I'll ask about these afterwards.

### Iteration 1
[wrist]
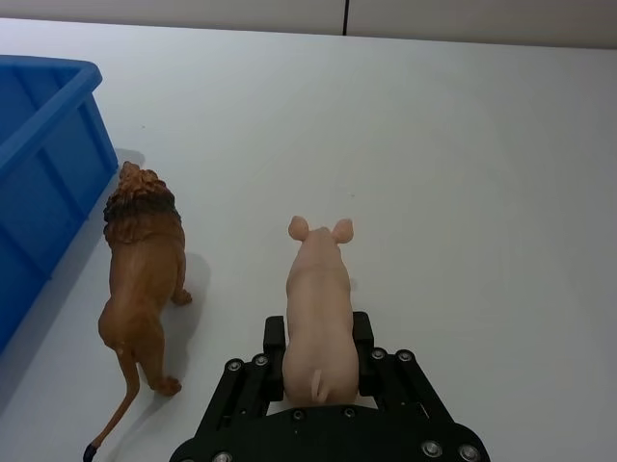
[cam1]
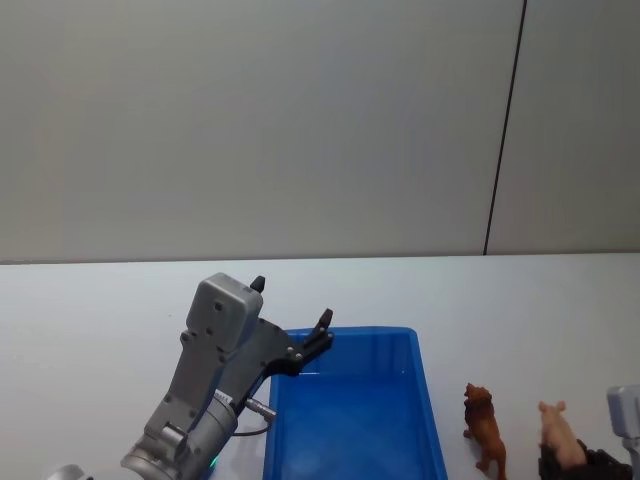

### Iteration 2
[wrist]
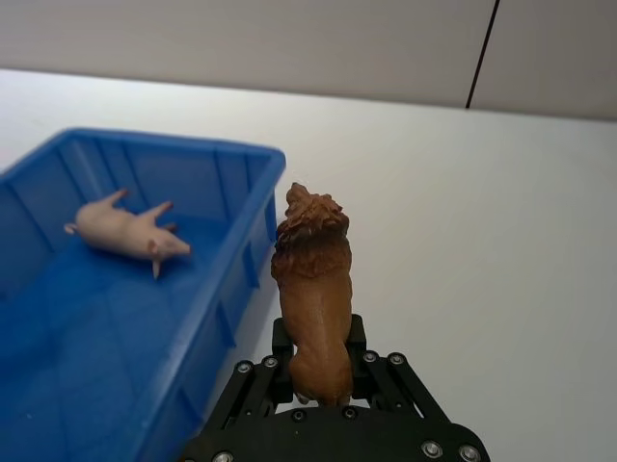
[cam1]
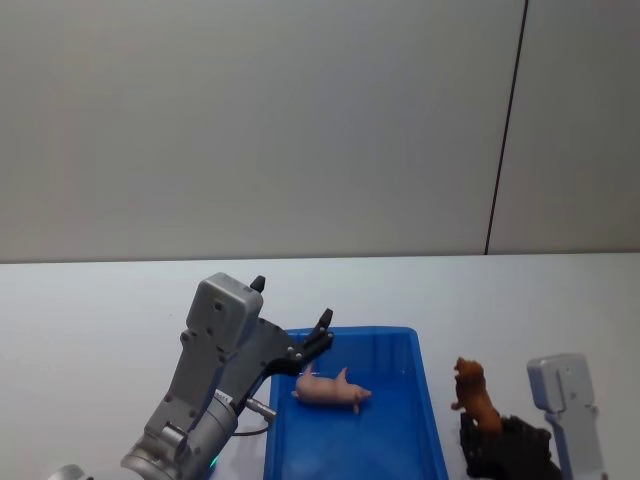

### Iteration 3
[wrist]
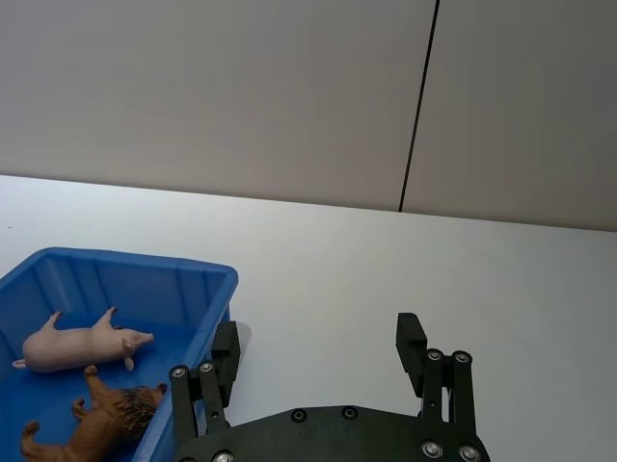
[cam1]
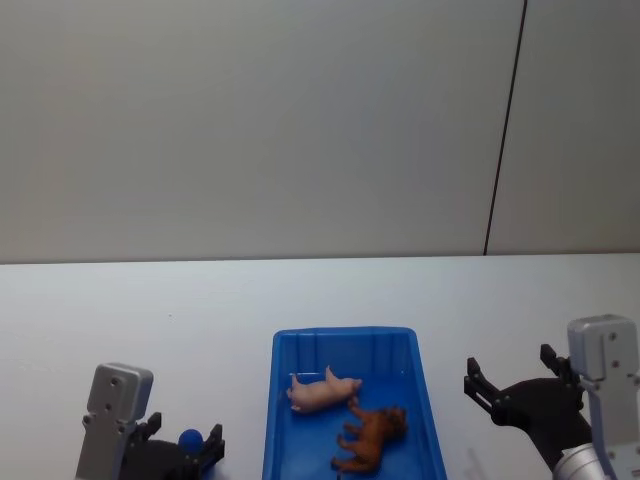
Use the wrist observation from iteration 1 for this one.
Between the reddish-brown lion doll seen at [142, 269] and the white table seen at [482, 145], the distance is 27.7 cm.
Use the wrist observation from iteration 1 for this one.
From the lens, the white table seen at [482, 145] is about 31.1 cm away.
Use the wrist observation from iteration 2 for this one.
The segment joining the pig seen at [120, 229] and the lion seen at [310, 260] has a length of 17.7 cm.
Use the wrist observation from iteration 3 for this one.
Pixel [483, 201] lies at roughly 52.7 cm from the camera.
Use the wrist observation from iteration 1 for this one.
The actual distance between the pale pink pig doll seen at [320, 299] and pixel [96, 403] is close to 11.3 cm.
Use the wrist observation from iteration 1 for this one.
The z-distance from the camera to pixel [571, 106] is 35.5 cm.
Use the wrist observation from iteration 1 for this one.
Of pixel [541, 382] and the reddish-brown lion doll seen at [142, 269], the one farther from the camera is pixel [541, 382].
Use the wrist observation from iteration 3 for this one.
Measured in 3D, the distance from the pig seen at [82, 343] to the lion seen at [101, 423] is 7.9 cm.
